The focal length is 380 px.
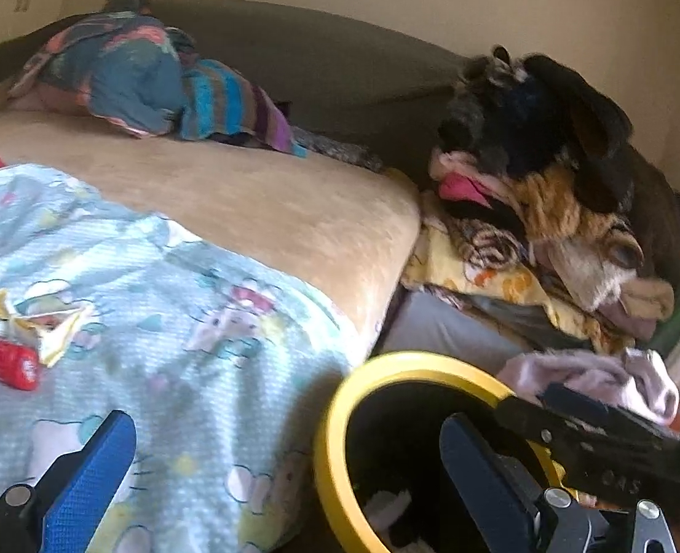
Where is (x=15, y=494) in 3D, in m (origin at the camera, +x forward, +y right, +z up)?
(0.049, -0.071, -0.048)

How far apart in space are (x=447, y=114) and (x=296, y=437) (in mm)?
969

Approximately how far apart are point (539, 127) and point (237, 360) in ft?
3.244

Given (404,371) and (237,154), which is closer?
(404,371)

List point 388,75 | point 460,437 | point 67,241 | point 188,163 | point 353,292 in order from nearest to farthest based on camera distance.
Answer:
point 460,437 < point 67,241 < point 353,292 < point 188,163 < point 388,75

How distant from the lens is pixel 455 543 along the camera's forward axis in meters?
0.351

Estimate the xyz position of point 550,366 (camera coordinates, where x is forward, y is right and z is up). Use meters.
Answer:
(0.749, 0.488, -0.189)

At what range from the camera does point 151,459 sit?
0.201 metres

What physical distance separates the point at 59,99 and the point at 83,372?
1.308m

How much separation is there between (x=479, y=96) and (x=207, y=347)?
1096 millimetres

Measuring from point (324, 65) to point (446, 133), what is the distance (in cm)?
76.7

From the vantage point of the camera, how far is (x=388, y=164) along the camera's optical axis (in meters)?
1.509

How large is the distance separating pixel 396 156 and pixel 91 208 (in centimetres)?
126.9

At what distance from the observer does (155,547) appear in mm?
156

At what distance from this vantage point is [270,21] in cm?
144.1

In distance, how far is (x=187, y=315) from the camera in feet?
1.097

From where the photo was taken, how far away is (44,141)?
0.727m

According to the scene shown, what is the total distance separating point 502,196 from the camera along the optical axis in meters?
0.974

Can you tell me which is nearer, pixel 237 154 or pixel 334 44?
pixel 237 154

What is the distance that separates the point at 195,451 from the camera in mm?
216

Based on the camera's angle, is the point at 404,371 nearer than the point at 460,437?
No

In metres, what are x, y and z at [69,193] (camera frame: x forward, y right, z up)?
(0.466, -0.410, 0.141)

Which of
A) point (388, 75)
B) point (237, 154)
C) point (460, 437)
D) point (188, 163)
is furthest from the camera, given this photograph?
point (388, 75)
